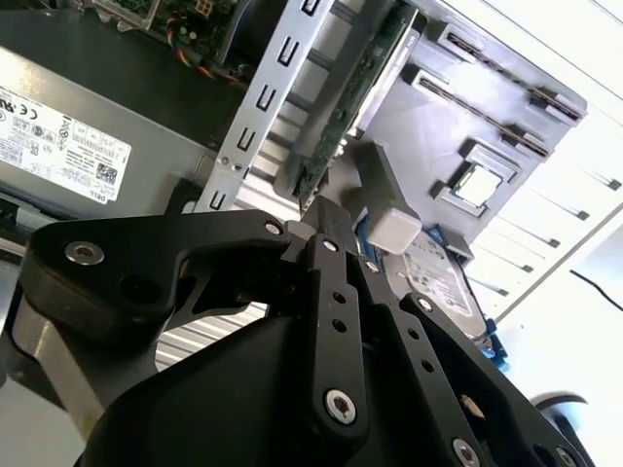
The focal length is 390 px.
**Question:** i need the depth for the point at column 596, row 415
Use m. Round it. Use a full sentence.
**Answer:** The range from the camera to the point at column 596, row 415 is 1.92m.

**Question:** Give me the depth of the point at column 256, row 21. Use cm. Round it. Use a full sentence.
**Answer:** The depth of the point at column 256, row 21 is 17cm.

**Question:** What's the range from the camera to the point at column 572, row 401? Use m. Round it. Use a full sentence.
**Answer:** The point at column 572, row 401 lies at roughly 1.85m from the camera.

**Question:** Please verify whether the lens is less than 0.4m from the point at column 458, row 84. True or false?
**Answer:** true

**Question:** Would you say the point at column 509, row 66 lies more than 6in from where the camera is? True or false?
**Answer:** true

